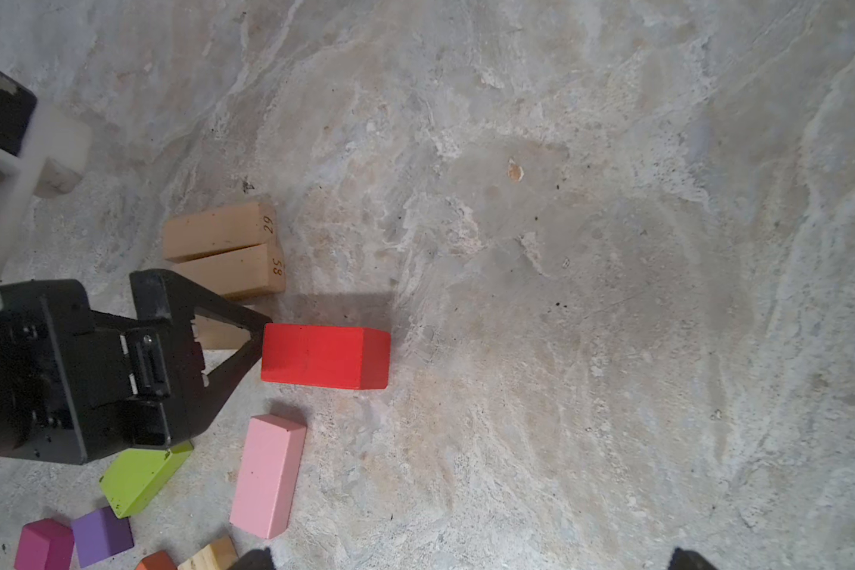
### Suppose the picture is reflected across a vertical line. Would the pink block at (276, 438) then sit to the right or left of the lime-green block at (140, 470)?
left

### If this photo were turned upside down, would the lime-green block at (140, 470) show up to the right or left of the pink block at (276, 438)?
right

